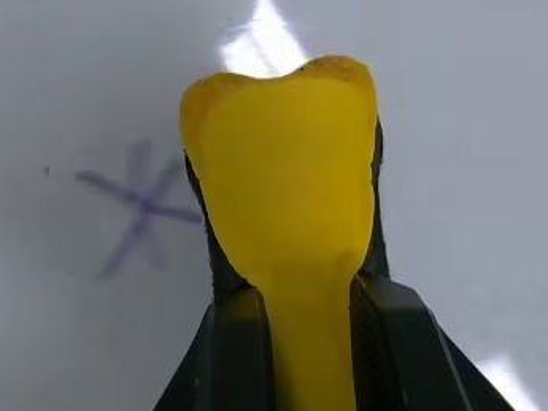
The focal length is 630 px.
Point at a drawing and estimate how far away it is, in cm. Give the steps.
Pixel: (142, 194)
Edges: (129, 159), (155, 267)
Span in the image = √((155 - 129)² + (267 - 159)²) = 111 px
Real span ≈ 2.9 cm
Distance from the camera = focal length · real span / span in the image = 630 · 2.9 / 111 = 16.5 cm
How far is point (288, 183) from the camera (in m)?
0.103
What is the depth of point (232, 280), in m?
0.102
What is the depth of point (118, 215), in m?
0.157
